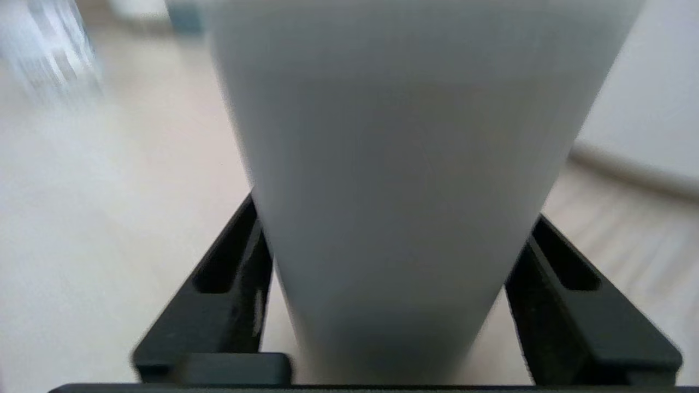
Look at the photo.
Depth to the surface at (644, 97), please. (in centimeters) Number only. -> 19.3
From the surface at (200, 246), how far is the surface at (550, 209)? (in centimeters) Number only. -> 20.6
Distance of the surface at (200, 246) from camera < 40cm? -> yep
